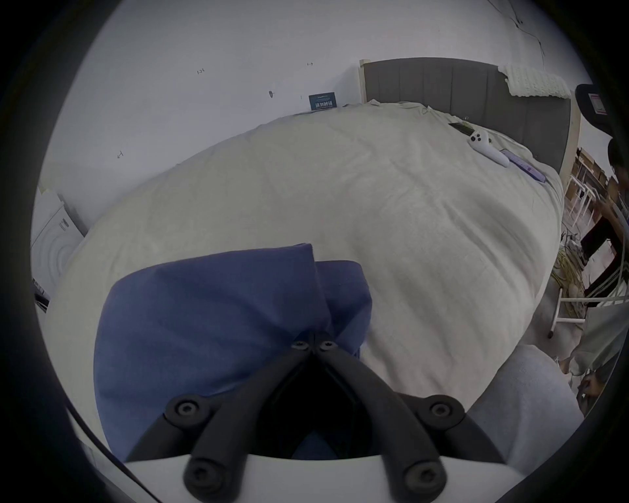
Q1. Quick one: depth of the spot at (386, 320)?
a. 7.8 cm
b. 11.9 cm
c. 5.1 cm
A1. b

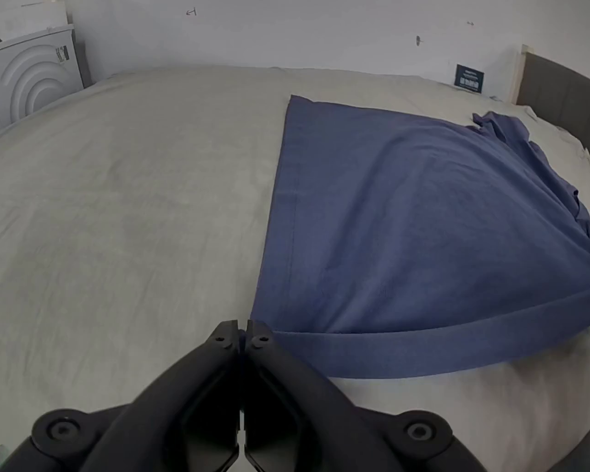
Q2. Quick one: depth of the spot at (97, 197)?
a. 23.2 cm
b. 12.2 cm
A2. a

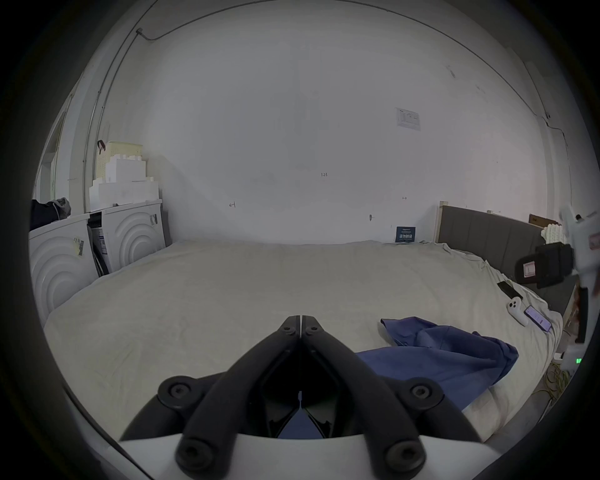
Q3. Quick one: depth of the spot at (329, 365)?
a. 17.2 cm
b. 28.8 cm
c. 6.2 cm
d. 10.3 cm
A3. c

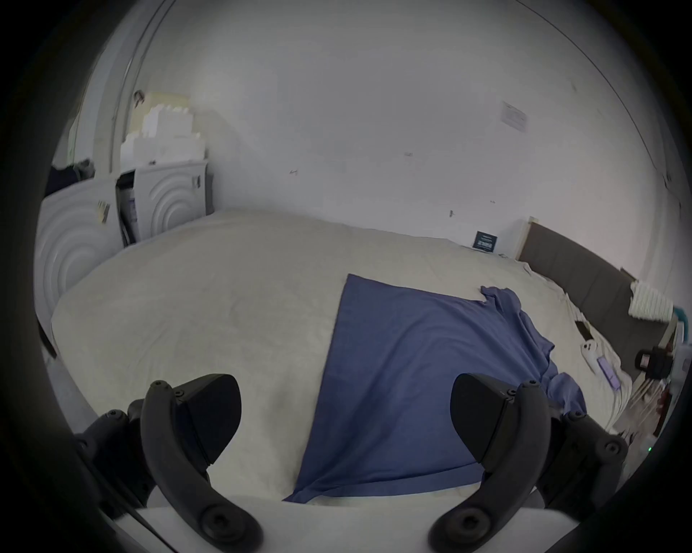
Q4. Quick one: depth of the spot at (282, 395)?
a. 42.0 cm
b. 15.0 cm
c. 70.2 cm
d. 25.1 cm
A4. d

